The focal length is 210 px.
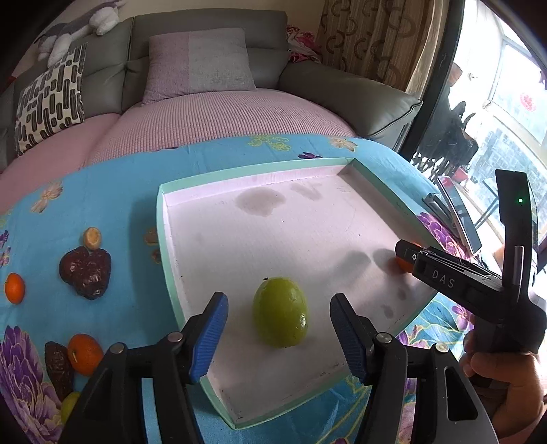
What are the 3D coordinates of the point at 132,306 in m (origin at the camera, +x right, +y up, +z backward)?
(-0.124, -0.056, -0.143)

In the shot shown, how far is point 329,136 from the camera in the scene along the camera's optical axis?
0.428 metres

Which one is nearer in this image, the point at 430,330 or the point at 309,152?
the point at 430,330

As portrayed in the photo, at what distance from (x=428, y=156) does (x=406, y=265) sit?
1.297 meters

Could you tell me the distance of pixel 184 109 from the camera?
42.8 centimetres

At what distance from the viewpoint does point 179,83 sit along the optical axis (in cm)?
48.7

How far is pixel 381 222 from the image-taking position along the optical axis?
0.259 meters

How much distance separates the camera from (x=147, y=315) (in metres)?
0.142

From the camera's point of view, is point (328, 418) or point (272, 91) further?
point (272, 91)

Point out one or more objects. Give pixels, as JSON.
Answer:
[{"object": "dark red fruit", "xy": [85, 272]}, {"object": "black-and-white patterned pillow", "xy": [48, 106]}, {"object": "lilac cushion", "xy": [198, 61]}]

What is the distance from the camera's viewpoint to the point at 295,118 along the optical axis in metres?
0.468

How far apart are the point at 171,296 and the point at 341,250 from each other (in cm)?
16.9

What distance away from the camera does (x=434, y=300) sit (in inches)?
7.69

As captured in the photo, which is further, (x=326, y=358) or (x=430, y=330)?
(x=430, y=330)

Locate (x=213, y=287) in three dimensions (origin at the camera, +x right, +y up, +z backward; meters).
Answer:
(-0.054, -0.039, -0.168)

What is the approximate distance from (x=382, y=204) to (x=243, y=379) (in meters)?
0.285

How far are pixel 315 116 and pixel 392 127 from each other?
0.262 m

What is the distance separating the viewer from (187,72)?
477mm
